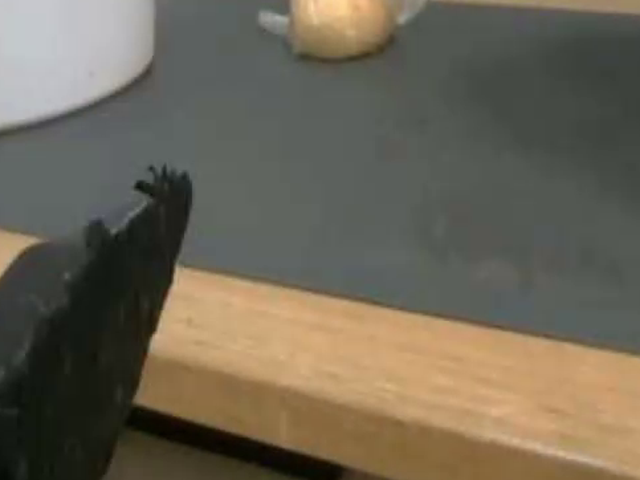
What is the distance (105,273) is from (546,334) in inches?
7.56

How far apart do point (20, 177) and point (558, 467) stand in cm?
31.2

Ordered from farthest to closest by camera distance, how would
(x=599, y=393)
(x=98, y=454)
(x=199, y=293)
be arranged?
(x=199, y=293) → (x=599, y=393) → (x=98, y=454)

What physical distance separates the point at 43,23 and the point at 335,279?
0.226 metres

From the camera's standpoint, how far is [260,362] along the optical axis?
0.258 m

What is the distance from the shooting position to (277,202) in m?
0.340

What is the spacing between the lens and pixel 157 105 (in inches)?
17.90

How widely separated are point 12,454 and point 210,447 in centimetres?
132.1

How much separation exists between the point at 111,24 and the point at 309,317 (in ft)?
0.794

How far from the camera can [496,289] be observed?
0.885ft

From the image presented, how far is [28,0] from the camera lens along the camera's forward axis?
386 millimetres

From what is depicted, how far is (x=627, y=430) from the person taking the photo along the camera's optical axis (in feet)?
0.702

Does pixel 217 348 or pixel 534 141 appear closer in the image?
pixel 217 348

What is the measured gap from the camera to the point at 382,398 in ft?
0.786

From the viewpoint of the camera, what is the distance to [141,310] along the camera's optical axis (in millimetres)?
111

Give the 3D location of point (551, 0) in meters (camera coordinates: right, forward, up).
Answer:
(0.227, 0.601, 0.176)

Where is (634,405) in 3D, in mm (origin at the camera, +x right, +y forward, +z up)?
(112, 220, -44)

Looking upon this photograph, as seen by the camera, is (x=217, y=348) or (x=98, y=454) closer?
(x=98, y=454)

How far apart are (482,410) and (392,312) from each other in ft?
0.177

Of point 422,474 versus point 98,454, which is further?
point 422,474

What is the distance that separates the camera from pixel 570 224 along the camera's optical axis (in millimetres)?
299

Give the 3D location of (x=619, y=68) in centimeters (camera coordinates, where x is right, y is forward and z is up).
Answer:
(22.0, 44.5, 9.5)

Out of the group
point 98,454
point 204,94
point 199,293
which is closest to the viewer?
point 98,454
